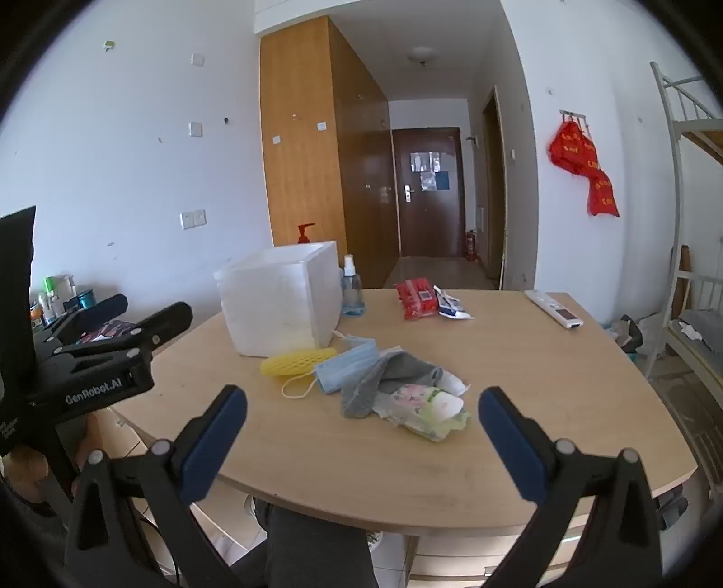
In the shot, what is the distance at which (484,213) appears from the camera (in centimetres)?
306.4

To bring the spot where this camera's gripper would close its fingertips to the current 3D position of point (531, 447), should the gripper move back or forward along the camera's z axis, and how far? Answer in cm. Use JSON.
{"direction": "back", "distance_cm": 6.5}

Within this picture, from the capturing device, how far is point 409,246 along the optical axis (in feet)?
13.644

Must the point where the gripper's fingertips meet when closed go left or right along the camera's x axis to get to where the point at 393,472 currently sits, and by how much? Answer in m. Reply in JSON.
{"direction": "right", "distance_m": 0.029}

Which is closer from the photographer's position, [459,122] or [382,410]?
[382,410]

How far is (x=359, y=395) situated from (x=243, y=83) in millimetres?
2117

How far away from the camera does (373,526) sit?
18.8cm

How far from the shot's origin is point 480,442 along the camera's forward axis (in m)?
0.252

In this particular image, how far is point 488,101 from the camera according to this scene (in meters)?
1.943

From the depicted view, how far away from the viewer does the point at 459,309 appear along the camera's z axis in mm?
539

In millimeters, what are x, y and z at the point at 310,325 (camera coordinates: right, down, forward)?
(-78, 27, 411)

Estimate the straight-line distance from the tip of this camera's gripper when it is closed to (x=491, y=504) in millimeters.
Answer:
185

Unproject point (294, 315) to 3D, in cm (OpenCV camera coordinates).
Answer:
(-10.2, 1.2, 40.8)

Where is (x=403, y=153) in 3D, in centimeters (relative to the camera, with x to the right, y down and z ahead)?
(60.2, -228.5, 361.8)

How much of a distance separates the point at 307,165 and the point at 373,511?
1930mm

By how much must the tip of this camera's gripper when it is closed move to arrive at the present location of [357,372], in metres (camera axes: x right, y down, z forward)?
(-0.008, 0.050, 0.237)

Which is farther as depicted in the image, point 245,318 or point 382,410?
point 245,318

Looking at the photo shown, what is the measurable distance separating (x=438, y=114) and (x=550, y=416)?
4310mm

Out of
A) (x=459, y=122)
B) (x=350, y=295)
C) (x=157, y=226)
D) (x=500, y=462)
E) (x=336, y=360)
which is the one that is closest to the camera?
(x=500, y=462)

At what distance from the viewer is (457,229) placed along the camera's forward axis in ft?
12.703

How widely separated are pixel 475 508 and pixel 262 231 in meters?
1.978

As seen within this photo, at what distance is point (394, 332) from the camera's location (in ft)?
1.654

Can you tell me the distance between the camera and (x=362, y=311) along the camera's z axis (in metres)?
0.598

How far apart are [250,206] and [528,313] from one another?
5.732 feet

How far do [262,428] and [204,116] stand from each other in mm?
1687

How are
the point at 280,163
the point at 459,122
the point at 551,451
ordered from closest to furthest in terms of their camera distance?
the point at 551,451 < the point at 280,163 < the point at 459,122

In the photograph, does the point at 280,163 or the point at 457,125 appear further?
the point at 457,125
